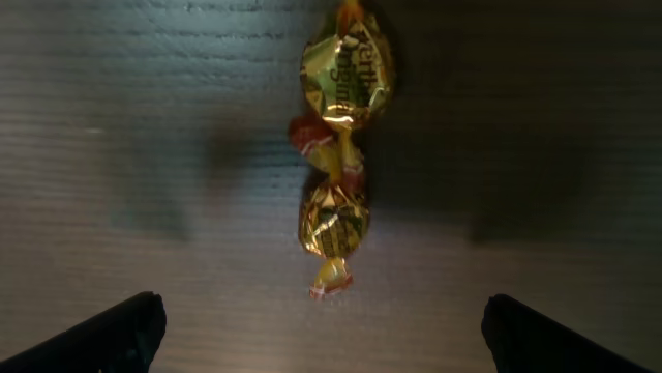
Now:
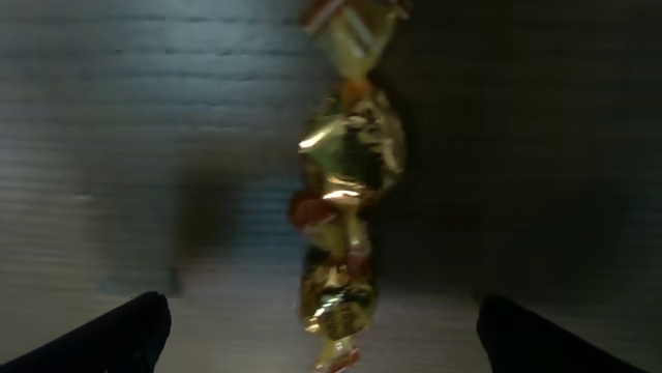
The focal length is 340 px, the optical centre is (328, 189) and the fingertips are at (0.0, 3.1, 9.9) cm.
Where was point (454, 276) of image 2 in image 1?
[442, 203]
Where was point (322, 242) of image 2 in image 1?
[319, 164]
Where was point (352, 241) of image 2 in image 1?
[346, 161]
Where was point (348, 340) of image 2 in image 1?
[342, 264]
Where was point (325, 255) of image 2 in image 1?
[323, 178]
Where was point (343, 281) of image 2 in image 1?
[339, 201]
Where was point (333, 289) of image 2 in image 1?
[330, 208]
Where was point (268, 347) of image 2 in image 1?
[270, 277]
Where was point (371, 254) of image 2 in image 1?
[364, 177]
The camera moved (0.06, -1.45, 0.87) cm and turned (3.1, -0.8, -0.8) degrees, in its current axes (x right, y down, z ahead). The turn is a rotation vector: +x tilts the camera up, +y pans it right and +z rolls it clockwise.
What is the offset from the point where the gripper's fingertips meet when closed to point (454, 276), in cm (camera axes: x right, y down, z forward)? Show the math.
Match in image 1: (442, 203)
Lens distortion: small
With the camera's turn undone = (442, 203) rotated by (-3.1, 0.8, 0.8) degrees = (447, 223)
Parallax in y = 223 - 276 = -53 px
Pixels from centre = 223 - 189 = 34 px
Depth = (focal length * move down - pixels from centre * move ahead) / parallax = (340 * (-1.45) - 34 * 0.87) / (-53) = (-493 - 29.58) / (-53) = -522.58 / (-53) = 9.9 cm
Right of the camera = (x - centre x) * depth / focal length = (454 - 328) * 9.9 / 340 = 3.7 cm
Down from the camera = (y - centre y) * depth / focal length = (276 - 189) * 9.9 / 340 = 2.5 cm
Offset = (right, down, depth) - fingertips = (3.7, 2.5, 9.9) - (0.0, 3.1, 9.9) = (3.7, -0.6, 0.0) cm
Would the fingertips close on that exact spot? maybe
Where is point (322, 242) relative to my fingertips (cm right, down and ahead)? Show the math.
Match in image 1: (319, 164)
Lens distortion: small
With the camera's turn undone = (319, 164) rotated by (-3.1, 0.8, 0.8) degrees = (324, 182)
Parallax in y = 182 - 242 = -60 px
Pixels from centre = 182 - 189 = -7 px
Depth = (focal length * move down - pixels from centre * move ahead) / parallax = (340 * (-1.45) - (-7) * 0.87) / (-60) = (-493 - (-6.09)) / (-60) = -486.91 / (-60) = 8.1 cm
Right of the camera = (x - centre x) * depth / focal length = (322 - 328) * 8.1 / 340 = -0.1 cm
Down from the camera = (y - centre y) * depth / focal length = (242 - 189) * 8.1 / 340 = 1.3 cm
Offset = (right, down, depth) - fingertips = (-0.1, 1.3, 8.1) - (0.0, 3.1, 9.9) = (-0.1, -1.8, -1.8) cm
Would the fingertips close on that exact spot? no
